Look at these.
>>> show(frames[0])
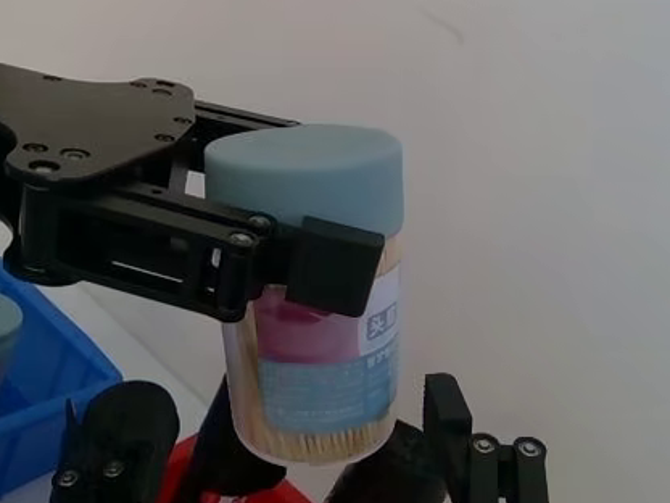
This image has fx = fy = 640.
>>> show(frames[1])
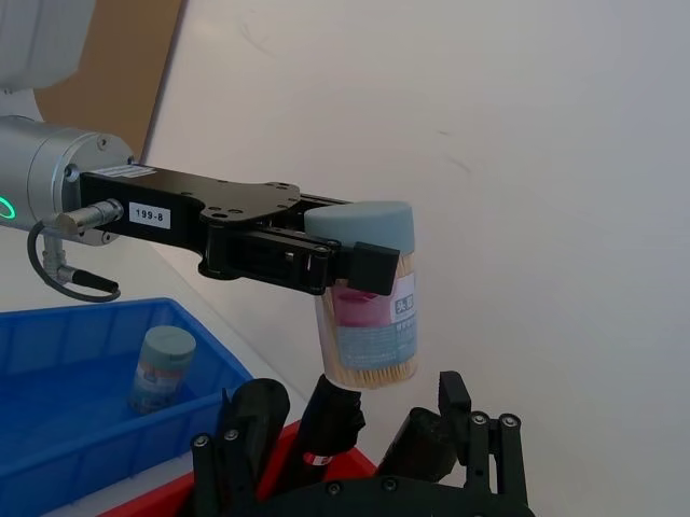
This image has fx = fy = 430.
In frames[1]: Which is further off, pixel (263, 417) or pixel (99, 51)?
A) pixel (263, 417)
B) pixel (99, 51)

B)

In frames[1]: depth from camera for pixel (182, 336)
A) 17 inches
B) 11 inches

A)

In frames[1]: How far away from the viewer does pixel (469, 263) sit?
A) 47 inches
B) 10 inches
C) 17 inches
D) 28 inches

C)

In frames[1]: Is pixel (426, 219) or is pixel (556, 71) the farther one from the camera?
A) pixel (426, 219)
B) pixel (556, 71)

A)

